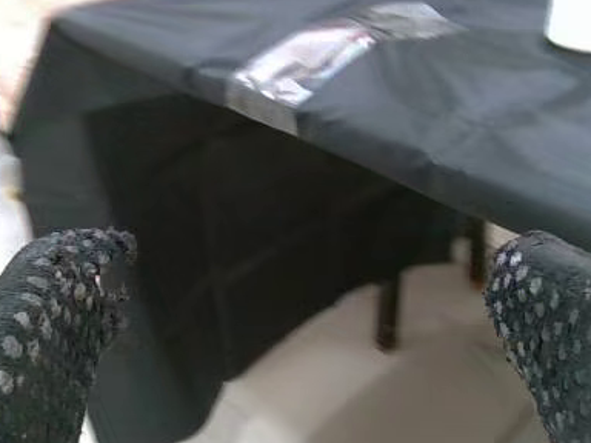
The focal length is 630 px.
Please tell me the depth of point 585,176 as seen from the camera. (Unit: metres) 0.268 metres.
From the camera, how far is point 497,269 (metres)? 0.101 metres.
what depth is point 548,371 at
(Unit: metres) 0.087 metres.
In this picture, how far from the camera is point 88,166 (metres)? 0.528 metres.
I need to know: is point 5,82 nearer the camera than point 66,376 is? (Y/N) N.
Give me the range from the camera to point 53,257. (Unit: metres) 0.083 metres.
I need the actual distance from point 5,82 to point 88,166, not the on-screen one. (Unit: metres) 0.380 metres.
